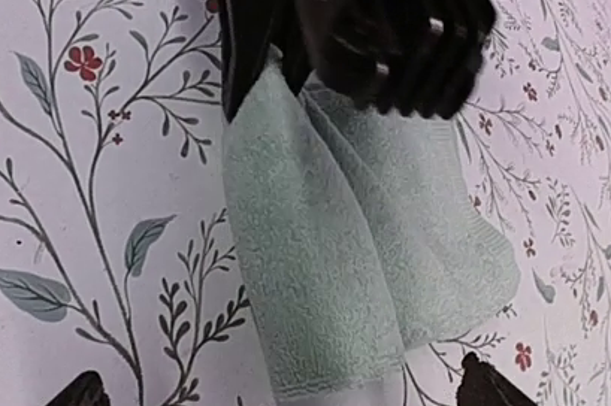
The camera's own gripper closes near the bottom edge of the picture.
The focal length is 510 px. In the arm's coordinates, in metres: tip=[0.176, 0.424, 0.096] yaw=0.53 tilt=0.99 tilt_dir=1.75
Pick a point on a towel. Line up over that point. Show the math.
Towel: at (371, 260)
Where the gripper would land: (171, 385)
Offset right in the image ≈ 0.052 m
Offset up in the image ≈ 0.040 m
Image right, in the arm's axes = (cos(yaw), sin(yaw)) = (cos(0.53), sin(0.53)) = (0.863, 0.506)
Image up, in the arm's axes = (-sin(yaw), cos(yaw)) = (-0.506, 0.863)
Move = offset right × image right + offset up × image up = 0.052 × (0.863, 0.506) + 0.040 × (-0.506, 0.863) = (0.025, 0.061) m
Goal = tip + move = (0.176, 0.424) + (0.025, 0.061) = (0.201, 0.485) m
Length of the move = √(0.025² + 0.061²) = 0.066 m
Lined up before moving (within 0.02 m)? 0.066 ≥ 0.02, so no
